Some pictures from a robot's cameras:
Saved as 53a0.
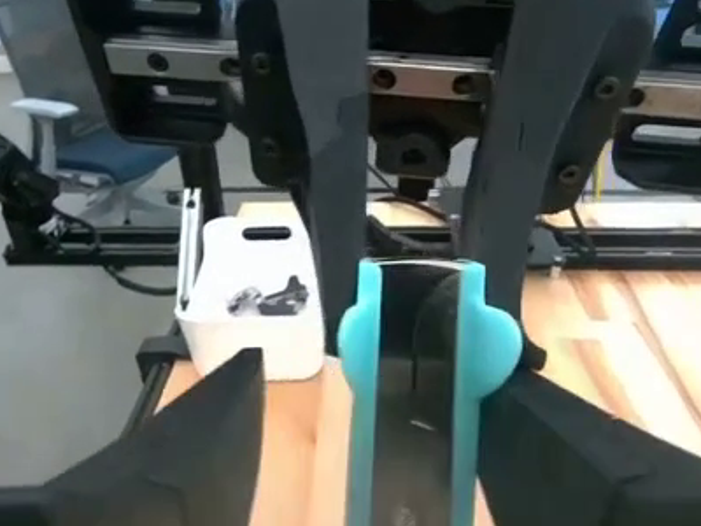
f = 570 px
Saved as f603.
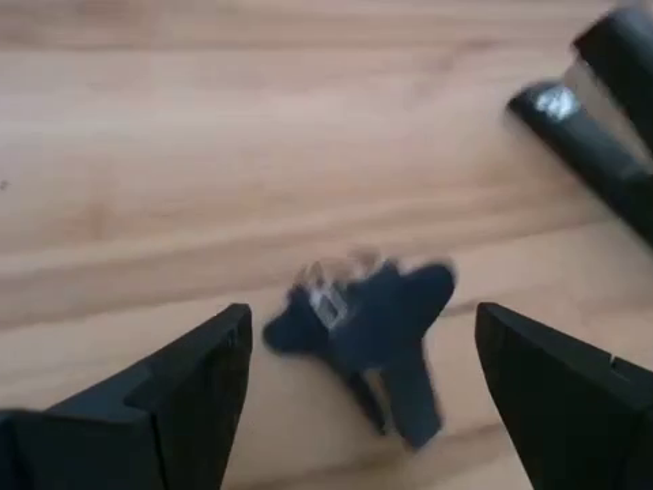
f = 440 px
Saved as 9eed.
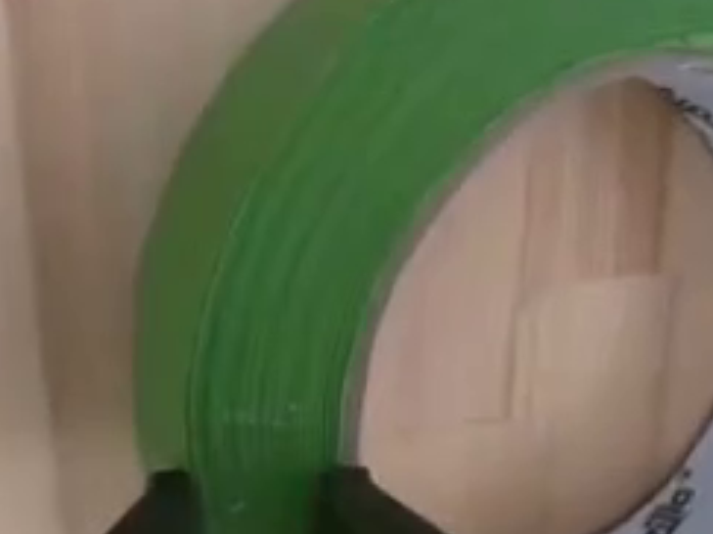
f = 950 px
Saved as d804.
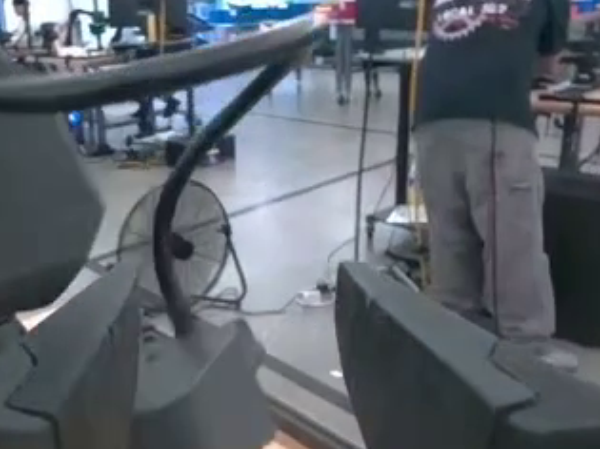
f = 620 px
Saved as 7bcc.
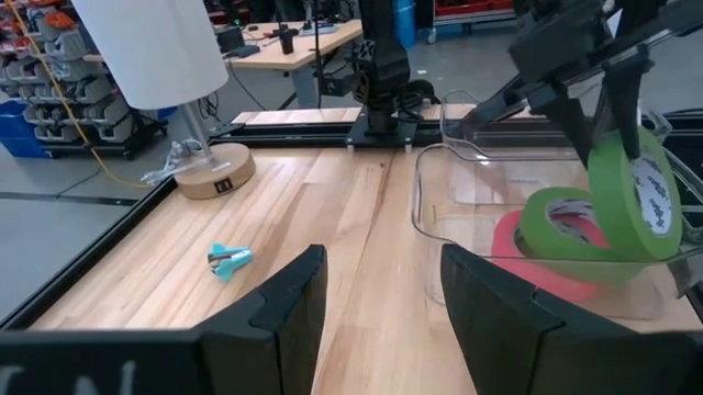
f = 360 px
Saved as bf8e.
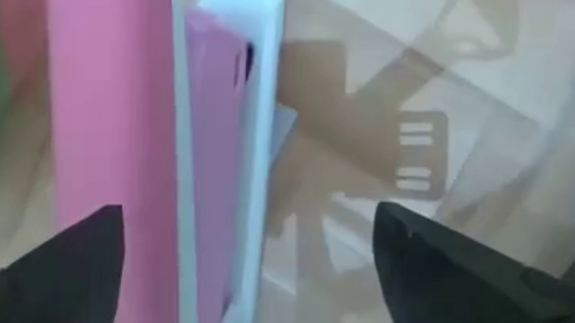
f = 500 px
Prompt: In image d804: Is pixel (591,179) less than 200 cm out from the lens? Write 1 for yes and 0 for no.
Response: 0

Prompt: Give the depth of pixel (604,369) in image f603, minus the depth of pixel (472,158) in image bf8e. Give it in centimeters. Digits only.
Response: -11.9

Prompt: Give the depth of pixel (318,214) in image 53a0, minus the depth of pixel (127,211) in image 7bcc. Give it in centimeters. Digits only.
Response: -48.0

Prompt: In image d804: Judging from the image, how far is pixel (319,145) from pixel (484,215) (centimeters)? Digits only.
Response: 325.7

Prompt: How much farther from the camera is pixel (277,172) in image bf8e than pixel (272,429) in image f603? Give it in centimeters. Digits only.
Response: 6.7

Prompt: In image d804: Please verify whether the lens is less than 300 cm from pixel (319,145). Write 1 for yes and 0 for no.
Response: 0

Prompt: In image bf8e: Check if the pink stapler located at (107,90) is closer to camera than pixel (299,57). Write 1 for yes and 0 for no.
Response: 1

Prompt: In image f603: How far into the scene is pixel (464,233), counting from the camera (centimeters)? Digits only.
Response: 17.5

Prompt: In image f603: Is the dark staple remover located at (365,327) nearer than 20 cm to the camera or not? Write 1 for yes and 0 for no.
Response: 1

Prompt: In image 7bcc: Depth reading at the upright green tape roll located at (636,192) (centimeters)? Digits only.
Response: 30.4

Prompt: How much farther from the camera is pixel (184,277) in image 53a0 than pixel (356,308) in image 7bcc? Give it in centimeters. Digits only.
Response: 23.1

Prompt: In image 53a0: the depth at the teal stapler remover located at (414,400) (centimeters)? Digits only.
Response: 9.4

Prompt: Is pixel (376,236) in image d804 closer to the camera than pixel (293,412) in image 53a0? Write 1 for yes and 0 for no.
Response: 0

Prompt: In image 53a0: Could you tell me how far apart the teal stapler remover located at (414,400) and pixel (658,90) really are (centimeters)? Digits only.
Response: 10.5

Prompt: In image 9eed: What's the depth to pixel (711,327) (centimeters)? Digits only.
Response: 15.9

